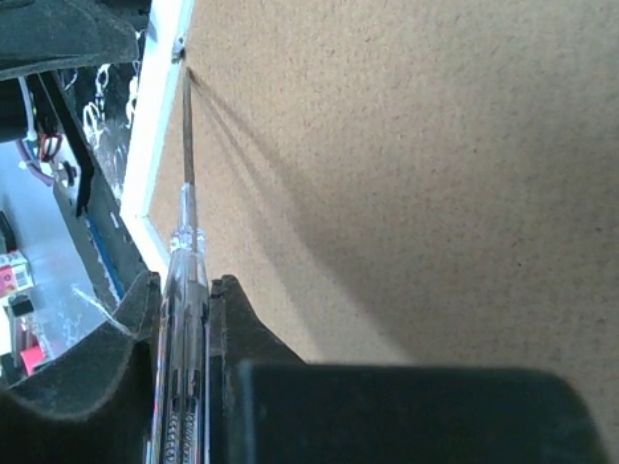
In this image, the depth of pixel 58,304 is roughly 59 cm.
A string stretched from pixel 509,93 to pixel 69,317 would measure 55 cm.
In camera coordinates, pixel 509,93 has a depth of 10 cm.
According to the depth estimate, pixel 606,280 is 10 cm from the camera.
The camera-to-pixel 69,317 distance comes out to 57 cm.
